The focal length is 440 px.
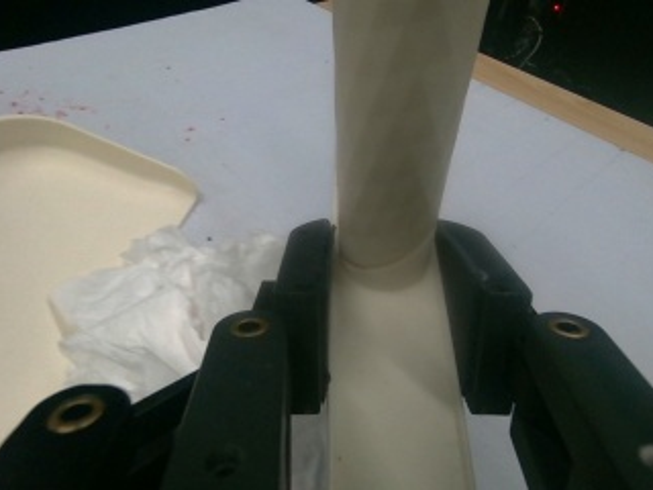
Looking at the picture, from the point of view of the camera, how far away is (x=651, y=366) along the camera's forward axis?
0.617ft

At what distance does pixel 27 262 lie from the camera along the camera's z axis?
8.46 inches

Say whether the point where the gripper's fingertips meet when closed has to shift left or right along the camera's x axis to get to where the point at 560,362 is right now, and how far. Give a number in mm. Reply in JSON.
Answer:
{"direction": "right", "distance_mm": 20}

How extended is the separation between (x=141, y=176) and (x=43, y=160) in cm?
5.7

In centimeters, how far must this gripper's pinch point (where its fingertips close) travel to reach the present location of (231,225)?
14.2

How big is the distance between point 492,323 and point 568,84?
1.91 metres

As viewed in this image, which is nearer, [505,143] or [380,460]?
[380,460]

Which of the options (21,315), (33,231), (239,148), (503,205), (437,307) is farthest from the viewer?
(239,148)

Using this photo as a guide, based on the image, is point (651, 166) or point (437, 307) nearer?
point (437, 307)

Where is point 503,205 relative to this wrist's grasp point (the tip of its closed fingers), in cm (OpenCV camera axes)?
(9.2, -3.2, 14.8)

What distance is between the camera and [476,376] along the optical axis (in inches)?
3.16

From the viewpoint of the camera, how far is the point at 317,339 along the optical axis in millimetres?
79

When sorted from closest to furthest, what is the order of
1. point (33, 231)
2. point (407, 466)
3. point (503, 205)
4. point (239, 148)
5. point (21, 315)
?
point (407, 466)
point (21, 315)
point (33, 231)
point (503, 205)
point (239, 148)

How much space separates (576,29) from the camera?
61.52 inches

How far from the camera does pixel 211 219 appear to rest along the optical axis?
0.787 ft

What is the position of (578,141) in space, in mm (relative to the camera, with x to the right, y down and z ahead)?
(184, -75, 313)

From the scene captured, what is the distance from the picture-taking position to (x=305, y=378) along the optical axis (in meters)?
0.08

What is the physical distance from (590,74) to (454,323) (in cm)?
185.1

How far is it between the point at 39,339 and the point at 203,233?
8.4cm

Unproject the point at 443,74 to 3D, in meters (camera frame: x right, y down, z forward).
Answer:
(0.019, -0.027, 0.070)

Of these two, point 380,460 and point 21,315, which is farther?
point 21,315

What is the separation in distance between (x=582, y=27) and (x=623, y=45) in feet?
0.59

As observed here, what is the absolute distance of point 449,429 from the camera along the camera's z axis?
0.07 meters

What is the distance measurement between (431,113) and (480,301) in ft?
0.11

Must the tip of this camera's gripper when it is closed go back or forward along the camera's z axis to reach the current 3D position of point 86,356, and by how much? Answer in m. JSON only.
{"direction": "forward", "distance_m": 0.062}

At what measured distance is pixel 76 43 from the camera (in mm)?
385

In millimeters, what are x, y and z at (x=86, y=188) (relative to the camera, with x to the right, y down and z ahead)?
(-133, -31, 252)
